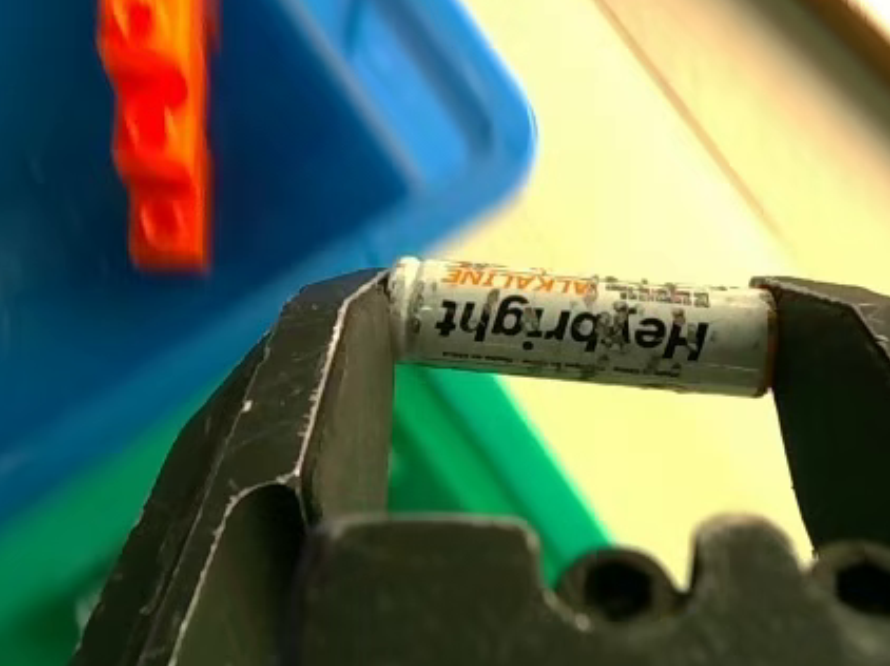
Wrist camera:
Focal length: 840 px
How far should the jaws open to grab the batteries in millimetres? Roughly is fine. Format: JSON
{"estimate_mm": 13}
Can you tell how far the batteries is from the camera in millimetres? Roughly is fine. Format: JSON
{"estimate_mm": 102}
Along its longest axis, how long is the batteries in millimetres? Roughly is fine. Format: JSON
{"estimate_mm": 47}
